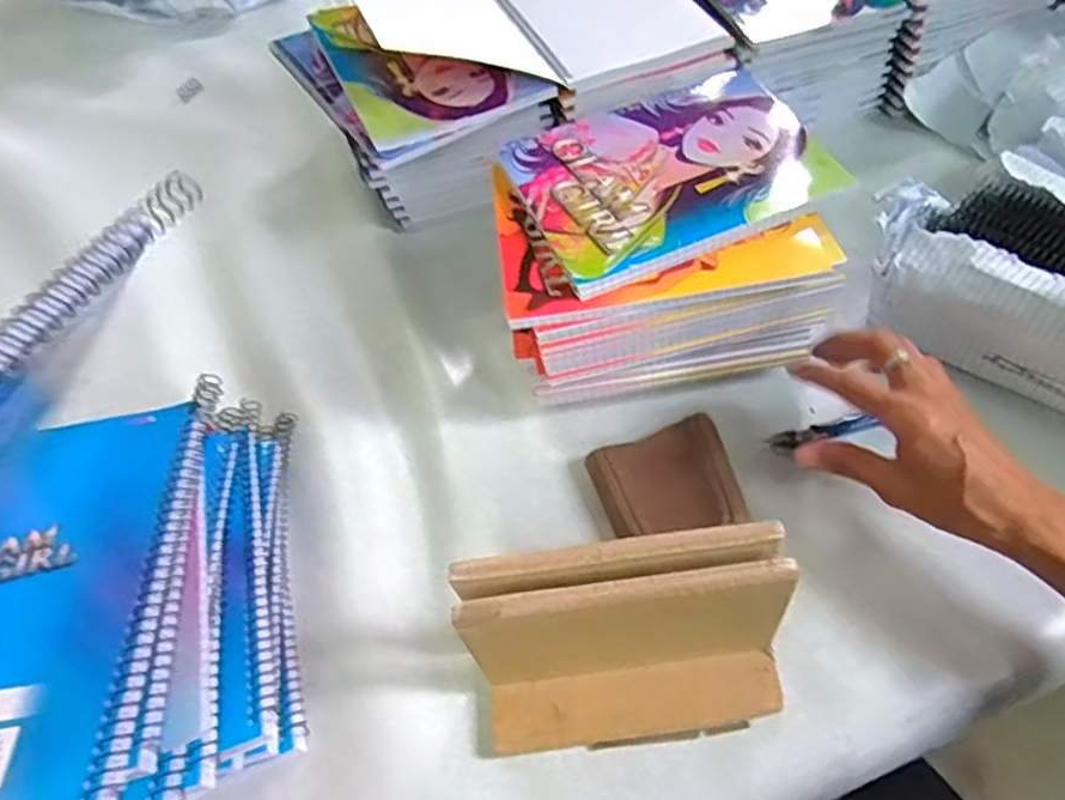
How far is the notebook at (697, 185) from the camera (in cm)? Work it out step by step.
Edges: (532, 235), (807, 130)
Real span ~ 19.7 cm
Apparent span = sqrt((807 - 532)**2 + (235 - 130)**2) = 294 px
Focal length ~ 690 px
Depth = focal length * real span / apparent span = 690 * 19.7 / 294 = 46.2 cm
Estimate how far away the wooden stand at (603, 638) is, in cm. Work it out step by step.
Edges: (453, 624), (800, 575)
Real span ~ 17.7 cm
Apparent span = sqrt((800 - 453)**2 + (624 - 575)**2) = 350 px
Depth = focal length * real span / apparent span = 690 * 17.7 / 350 = 34.9 cm
